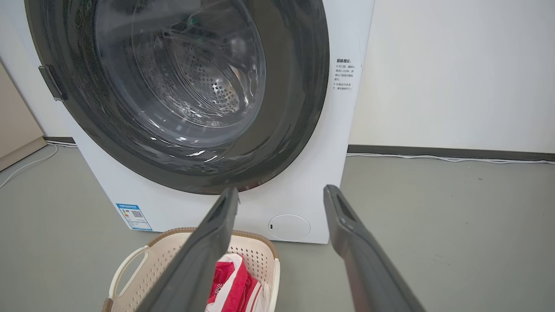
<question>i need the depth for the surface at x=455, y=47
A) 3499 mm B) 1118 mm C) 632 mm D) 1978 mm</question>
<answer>C</answer>
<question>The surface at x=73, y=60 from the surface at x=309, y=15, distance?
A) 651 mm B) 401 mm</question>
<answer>B</answer>
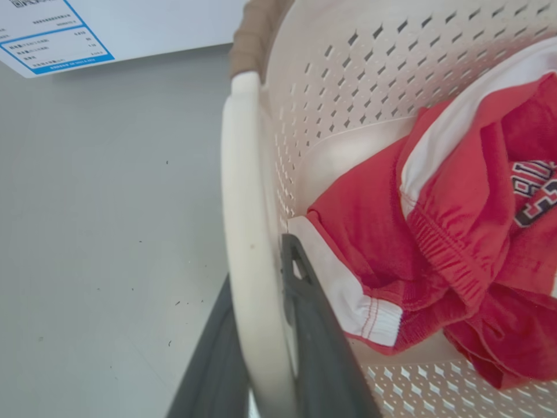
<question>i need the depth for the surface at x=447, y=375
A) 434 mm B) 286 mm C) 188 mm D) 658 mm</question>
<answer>C</answer>
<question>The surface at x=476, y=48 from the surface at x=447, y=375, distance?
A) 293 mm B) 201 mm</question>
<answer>B</answer>
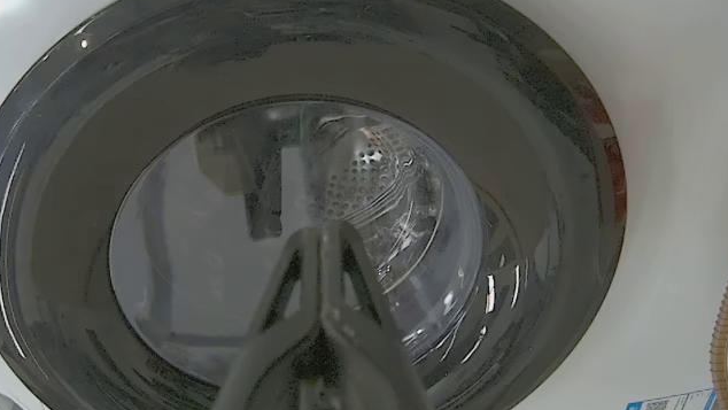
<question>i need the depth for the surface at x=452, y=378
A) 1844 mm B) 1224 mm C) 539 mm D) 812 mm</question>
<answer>C</answer>
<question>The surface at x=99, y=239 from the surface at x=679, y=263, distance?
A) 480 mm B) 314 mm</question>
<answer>A</answer>
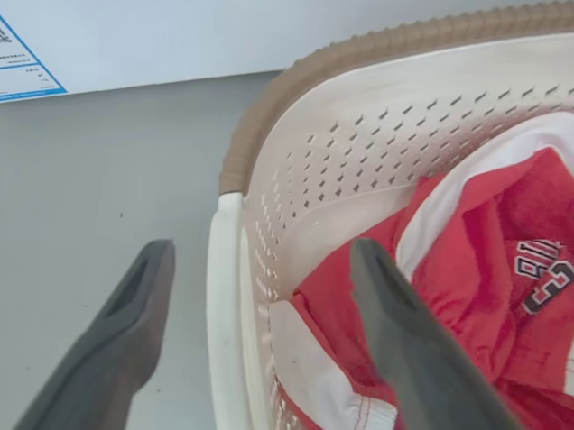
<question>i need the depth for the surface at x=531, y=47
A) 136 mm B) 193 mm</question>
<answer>B</answer>
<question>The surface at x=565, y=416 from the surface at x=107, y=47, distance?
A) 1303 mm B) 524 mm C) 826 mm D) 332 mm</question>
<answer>D</answer>
